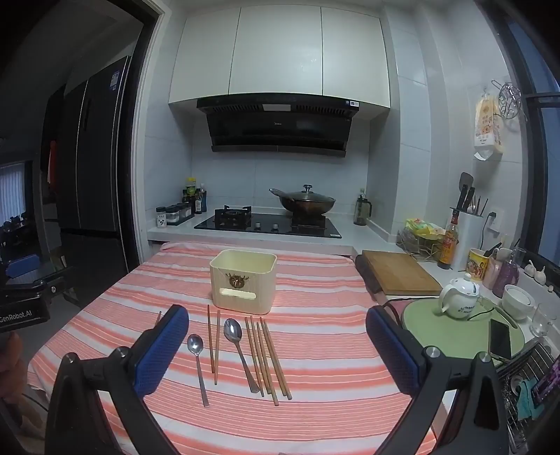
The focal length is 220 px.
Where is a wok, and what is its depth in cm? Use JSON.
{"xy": [302, 203], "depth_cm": 105.8}
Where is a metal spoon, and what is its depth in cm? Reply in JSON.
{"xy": [232, 329], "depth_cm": 44.6}
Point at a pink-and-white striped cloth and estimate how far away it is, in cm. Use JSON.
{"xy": [347, 403], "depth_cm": 28.1}
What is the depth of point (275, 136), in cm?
120.9
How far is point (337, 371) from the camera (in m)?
0.357
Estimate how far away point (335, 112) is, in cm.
100.9
